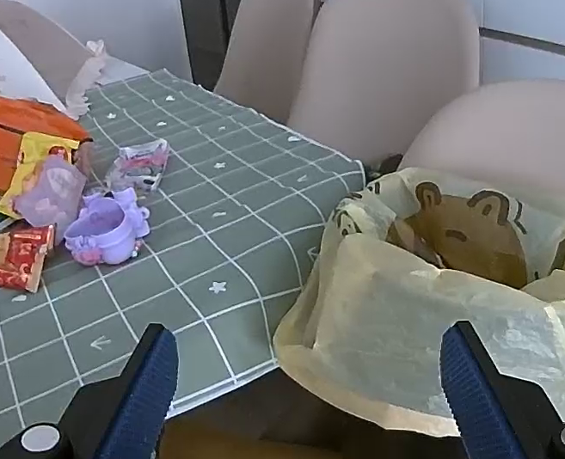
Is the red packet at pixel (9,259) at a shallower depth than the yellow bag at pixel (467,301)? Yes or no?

no

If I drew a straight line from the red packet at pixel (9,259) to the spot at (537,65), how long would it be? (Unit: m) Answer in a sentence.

The estimated distance from the spot at (537,65) to the red packet at pixel (9,259) is 1.015 m.

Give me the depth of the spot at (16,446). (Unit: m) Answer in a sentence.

In this image, the depth of the spot at (16,446) is roughly 0.073 m.

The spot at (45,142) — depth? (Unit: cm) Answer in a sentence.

The spot at (45,142) lies at roughly 53.4 cm from the camera.

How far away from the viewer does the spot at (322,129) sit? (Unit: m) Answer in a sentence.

From where the picture was taken, the spot at (322,129) is about 1.188 m away.

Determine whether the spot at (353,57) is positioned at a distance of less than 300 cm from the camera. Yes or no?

yes

